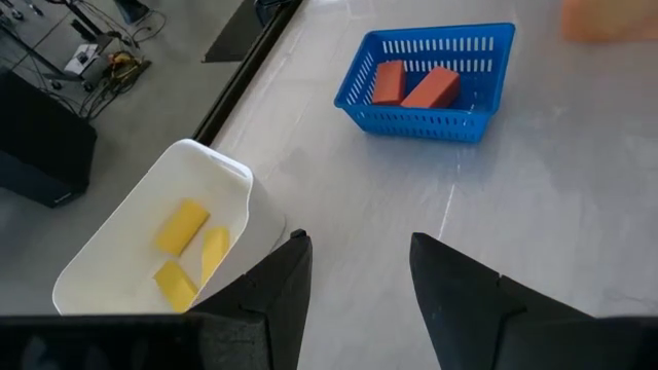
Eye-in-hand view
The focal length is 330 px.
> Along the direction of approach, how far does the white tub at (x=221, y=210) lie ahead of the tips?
Roughly 26.2 cm
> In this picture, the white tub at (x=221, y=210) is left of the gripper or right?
Left
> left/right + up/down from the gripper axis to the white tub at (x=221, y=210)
14.1 cm left / 10.3 cm down
